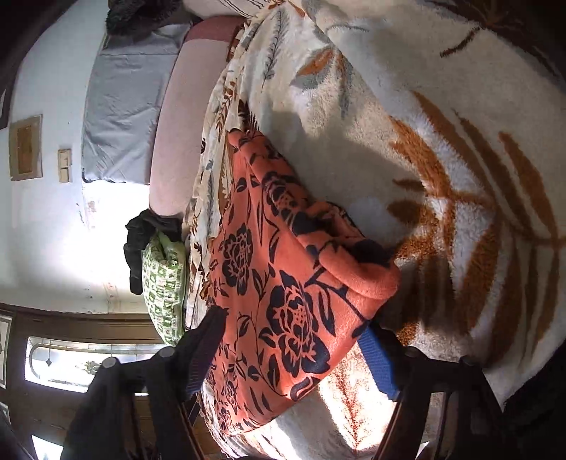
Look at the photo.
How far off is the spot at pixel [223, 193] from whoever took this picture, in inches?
15.5 inches.
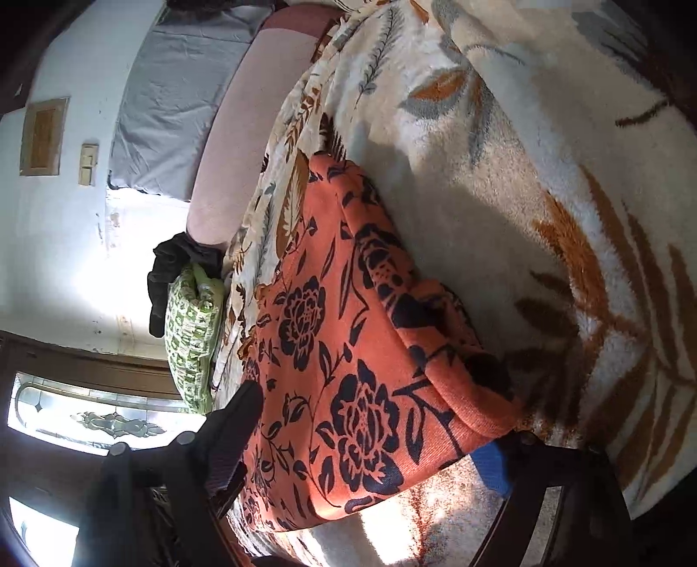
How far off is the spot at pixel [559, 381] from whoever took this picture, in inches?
2.9 inches.
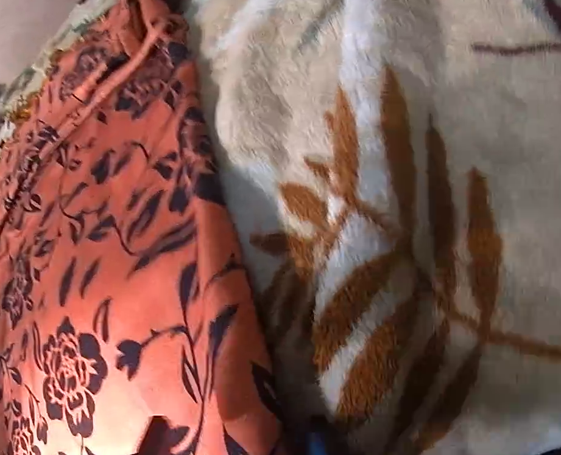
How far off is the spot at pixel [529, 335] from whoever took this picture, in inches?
3.4 inches.
